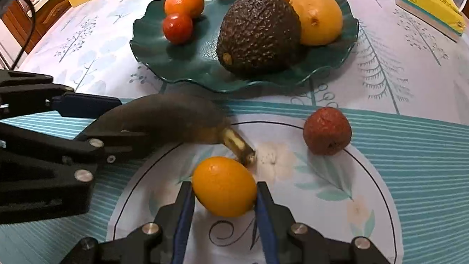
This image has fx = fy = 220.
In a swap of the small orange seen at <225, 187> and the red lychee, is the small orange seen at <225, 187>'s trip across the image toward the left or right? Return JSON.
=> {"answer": "right"}
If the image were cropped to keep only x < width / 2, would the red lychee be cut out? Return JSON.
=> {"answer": "yes"}
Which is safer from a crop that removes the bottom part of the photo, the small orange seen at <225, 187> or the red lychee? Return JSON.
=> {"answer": "the red lychee"}
